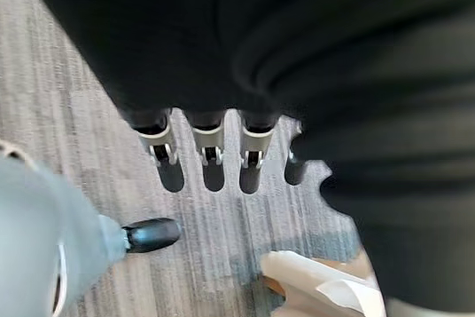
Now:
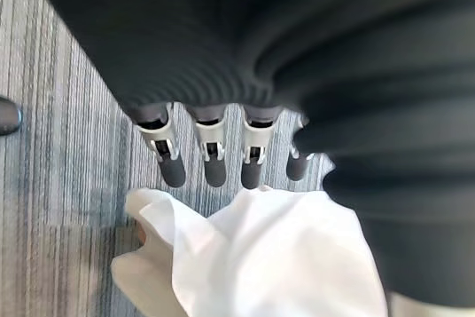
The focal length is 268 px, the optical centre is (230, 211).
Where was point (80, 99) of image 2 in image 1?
[208, 195]
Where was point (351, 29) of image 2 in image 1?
on the gripper
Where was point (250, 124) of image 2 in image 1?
on the gripper
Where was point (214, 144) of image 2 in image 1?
on the gripper
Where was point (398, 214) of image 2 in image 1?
on the gripper
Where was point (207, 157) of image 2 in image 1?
on the gripper
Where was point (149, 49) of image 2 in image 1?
on the gripper
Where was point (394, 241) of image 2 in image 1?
on the gripper
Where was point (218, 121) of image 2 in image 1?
on the gripper
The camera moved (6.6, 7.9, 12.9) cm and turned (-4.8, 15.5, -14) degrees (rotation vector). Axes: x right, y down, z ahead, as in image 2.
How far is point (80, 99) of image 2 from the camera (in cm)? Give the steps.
In image 1: (208, 195)
Lens distortion: small
Corrected for the turn = (208, 195) rotated by (4.8, -15.5, 14) degrees = (139, 156)
Parallax in x = 139 - 80 = 59 px
Pixels from centre = 139 - 230 = -91 px
Depth = (focal length * move right - pixels from centre * move ahead) / parallax = (268 * 6.6 - (-91) * 12.9) / 59 = (1768.8 - (-1173.9)) / 59 = 2942.7 / 59 = 49.9 cm
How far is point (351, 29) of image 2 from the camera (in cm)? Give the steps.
In image 1: it moves with the camera, so can't triangulate
Estimated depth: about 4.7 cm
